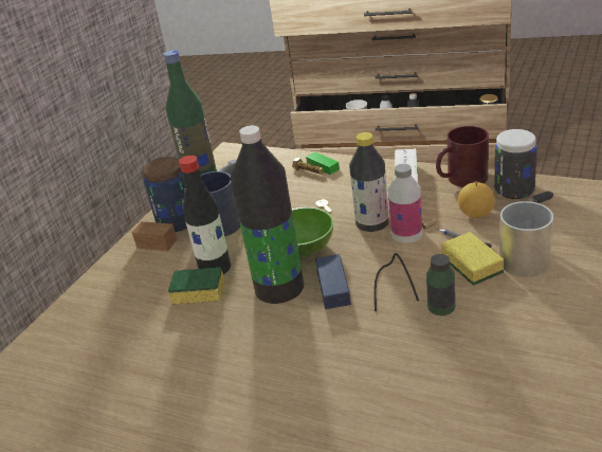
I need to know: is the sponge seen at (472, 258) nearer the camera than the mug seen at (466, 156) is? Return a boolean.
True
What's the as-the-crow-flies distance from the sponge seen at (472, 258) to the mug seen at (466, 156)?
0.28 meters.
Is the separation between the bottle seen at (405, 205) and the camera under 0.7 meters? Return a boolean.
False
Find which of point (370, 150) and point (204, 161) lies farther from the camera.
Point (204, 161).
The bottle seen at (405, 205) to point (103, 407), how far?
0.60 meters.
